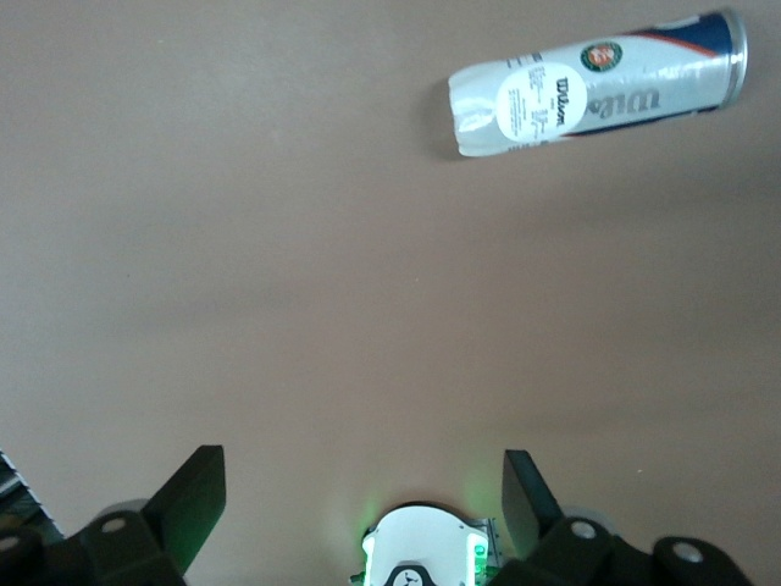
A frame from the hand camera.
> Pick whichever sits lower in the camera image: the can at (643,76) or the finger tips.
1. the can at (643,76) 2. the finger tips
2
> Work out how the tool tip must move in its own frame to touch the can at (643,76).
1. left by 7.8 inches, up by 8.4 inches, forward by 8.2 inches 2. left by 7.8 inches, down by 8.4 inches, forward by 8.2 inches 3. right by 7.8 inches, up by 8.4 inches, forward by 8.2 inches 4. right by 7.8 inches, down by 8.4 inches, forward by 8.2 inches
3
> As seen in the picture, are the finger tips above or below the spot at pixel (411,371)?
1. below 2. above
1
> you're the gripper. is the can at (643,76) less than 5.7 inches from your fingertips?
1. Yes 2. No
2
